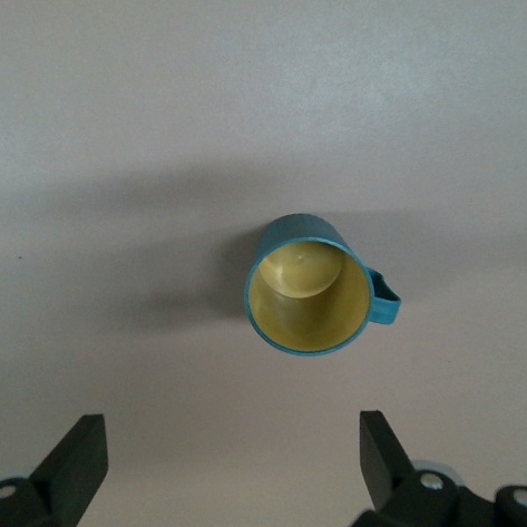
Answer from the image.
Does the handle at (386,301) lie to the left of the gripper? nope
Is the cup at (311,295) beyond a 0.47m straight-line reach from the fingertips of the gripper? nope
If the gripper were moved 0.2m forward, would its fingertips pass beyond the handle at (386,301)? yep
